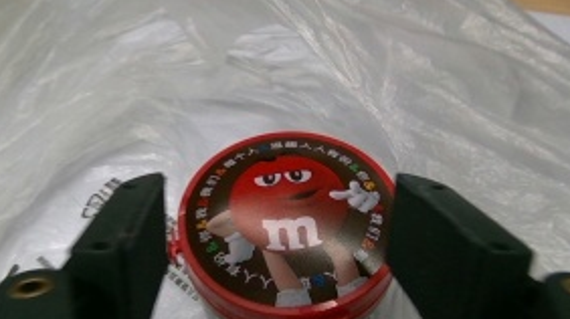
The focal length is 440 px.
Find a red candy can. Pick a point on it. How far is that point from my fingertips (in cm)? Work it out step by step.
Where the fingertips would meet: at (274, 215), depth: about 11.2 cm
Red candy can: at (286, 202), depth: about 12.5 cm
Forward = object depth - fingertip depth = 12.5 - 11.2 = 1.3 cm
Right of the fingertips: about 0.4 cm
Down from the fingertips: about -0.3 cm
Straight-line distance = sqrt(forward^2 + right^2 + down^2) = sqrt(1.3^2 + 0.4^2 + (-0.3)^2) = 1.4 cm
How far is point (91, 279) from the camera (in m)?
0.069
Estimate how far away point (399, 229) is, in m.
0.092
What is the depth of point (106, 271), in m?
0.069
